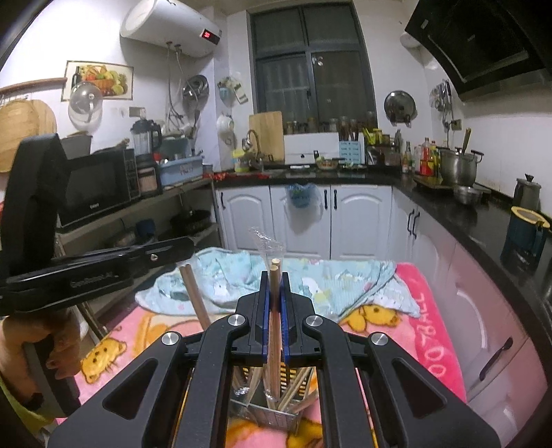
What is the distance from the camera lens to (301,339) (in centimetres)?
7.3

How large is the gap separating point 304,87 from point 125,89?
159.1 cm

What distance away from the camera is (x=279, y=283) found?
101 millimetres

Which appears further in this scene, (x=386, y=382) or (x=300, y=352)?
(x=300, y=352)

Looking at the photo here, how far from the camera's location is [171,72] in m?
1.286

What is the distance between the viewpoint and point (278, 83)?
180.2cm

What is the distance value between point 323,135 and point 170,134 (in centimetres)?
125.5

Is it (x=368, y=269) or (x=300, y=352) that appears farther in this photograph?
(x=368, y=269)

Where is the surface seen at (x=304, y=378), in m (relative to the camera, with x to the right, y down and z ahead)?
(0.039, 0.197, 0.220)

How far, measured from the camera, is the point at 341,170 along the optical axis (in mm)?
1529

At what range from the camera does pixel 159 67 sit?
3.807ft

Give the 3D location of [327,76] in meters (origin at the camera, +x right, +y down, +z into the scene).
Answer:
(0.506, -1.422, 1.594)

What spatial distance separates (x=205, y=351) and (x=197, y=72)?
7.061 feet

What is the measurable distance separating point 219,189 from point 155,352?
157.1cm

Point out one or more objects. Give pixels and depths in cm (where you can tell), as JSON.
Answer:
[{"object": "microwave", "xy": [97, 186], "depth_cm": 66.2}, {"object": "pink cartoon blanket", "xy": [431, 331], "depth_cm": 32.4}, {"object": "metal utensil holder", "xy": [276, 415]}]

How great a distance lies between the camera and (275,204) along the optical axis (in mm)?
1462

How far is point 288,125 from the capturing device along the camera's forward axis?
5.928 feet

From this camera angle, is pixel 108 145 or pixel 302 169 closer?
pixel 108 145
